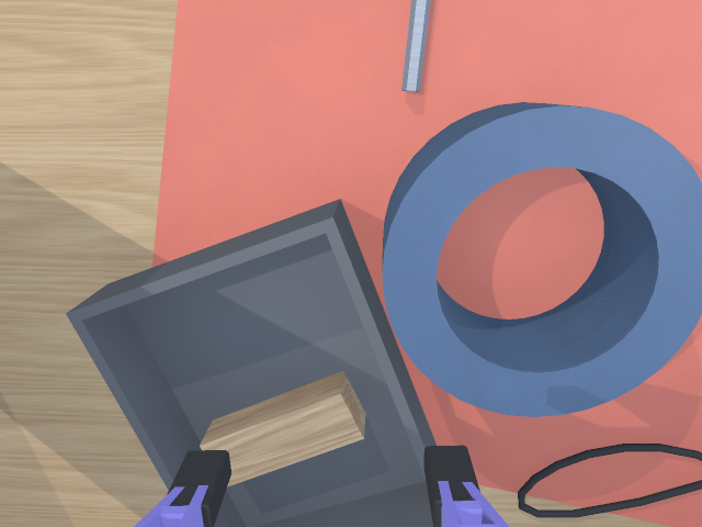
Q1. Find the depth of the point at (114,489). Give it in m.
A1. Estimated at 0.287 meters.

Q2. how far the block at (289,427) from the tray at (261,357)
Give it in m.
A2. It comes to 0.035 meters.

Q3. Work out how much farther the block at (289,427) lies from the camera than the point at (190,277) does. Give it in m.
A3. The block at (289,427) is 0.033 meters farther back.

